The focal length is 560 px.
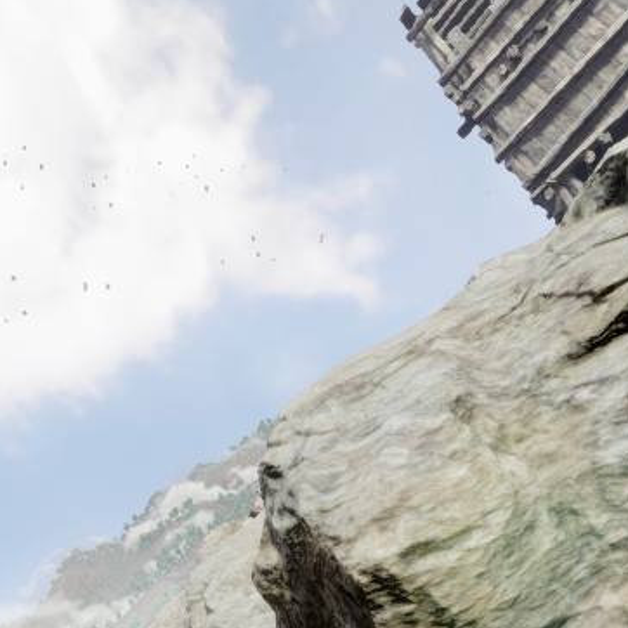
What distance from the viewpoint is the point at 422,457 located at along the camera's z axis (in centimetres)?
256

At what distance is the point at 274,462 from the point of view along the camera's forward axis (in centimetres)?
351

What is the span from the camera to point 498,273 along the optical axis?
4889 millimetres

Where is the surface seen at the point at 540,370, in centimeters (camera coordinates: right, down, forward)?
(127, 33, 303)

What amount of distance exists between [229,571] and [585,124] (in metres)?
10.4

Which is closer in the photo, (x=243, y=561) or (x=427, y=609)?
(x=427, y=609)

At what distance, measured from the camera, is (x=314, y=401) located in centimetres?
378

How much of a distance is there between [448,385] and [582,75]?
10.8 metres

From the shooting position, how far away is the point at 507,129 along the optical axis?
488 inches

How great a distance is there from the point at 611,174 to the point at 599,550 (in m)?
2.86

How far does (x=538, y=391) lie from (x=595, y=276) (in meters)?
0.78

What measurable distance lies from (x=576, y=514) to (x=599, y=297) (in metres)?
1.29

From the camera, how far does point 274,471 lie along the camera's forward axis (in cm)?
343

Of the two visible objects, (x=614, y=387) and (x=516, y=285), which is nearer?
(x=614, y=387)

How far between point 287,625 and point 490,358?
90.3 inches

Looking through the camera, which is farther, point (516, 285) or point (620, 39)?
point (620, 39)

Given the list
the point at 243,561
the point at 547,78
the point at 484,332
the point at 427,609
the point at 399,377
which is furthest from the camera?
the point at 547,78

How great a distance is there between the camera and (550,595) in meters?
2.12

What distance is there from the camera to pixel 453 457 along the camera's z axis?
99.9 inches

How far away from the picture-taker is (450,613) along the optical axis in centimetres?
202

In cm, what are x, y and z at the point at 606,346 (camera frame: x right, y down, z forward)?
(160, 19, 297)

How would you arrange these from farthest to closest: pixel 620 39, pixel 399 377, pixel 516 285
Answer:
pixel 620 39, pixel 516 285, pixel 399 377

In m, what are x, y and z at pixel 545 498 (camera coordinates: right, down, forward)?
(1.05, 0.84, 2.36)
